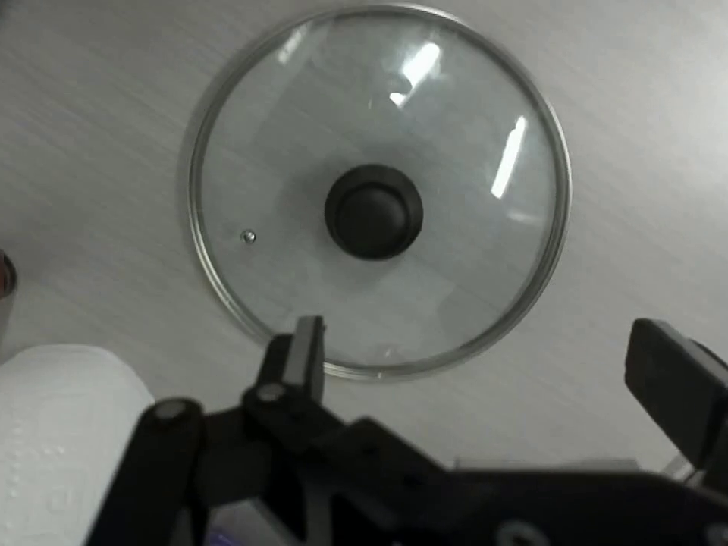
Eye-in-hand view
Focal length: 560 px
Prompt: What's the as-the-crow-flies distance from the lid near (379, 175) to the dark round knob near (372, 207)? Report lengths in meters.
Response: Around 0.020 m

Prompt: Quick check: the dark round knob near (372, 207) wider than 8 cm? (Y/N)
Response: N

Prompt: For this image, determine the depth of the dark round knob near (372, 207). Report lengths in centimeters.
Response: Around 31.9 cm

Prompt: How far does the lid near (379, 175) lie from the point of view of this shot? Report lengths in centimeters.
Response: Around 32.3 cm

